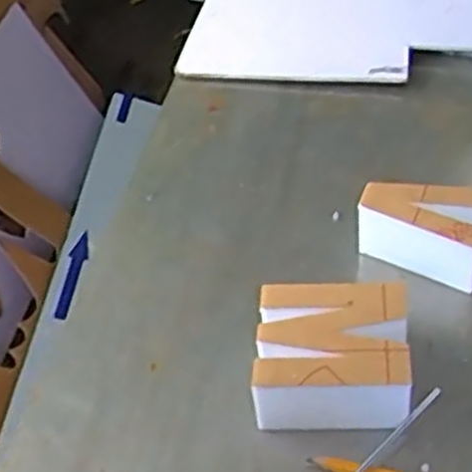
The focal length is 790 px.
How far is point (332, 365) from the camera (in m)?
0.42
